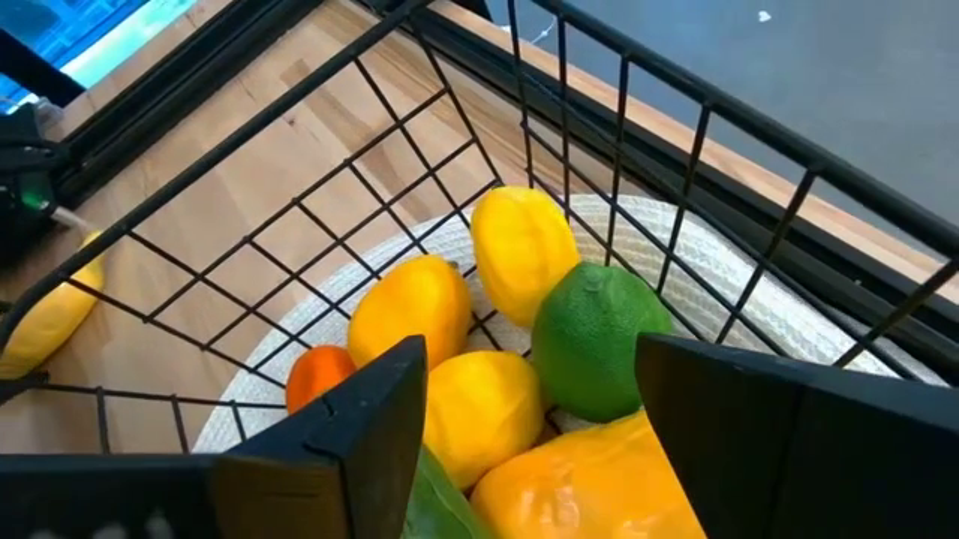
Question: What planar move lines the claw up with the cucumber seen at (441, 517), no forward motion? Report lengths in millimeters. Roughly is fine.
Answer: 25 mm left, 61 mm down

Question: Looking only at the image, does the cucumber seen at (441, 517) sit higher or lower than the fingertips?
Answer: Lower

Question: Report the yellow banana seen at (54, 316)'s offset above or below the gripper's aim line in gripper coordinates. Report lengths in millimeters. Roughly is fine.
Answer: 89 mm down

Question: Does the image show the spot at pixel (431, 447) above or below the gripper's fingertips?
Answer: Below

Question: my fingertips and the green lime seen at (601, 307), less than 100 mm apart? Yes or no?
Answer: Yes

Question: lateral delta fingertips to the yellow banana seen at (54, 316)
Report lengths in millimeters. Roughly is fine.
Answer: 309 mm left

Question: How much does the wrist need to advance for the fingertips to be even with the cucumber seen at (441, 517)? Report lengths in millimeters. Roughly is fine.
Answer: 11 mm

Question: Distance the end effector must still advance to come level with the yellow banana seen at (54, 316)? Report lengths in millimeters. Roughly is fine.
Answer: 200 mm

